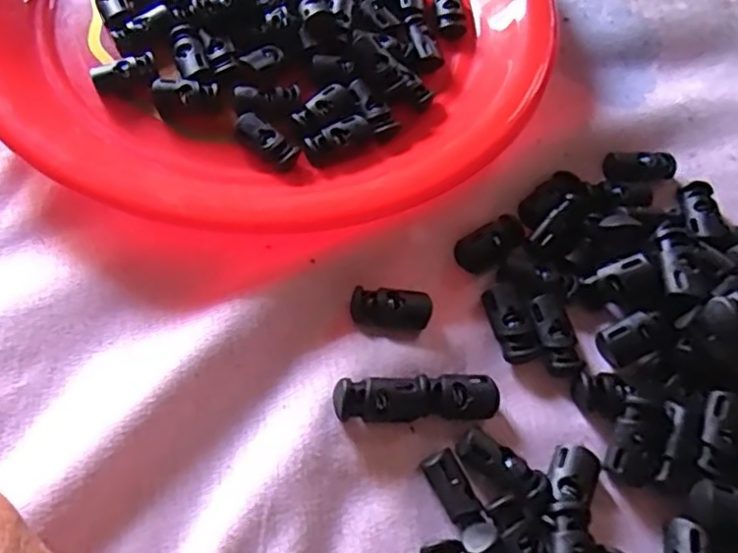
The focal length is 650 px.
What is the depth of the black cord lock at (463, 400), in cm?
21.7
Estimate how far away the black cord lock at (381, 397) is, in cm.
21.1
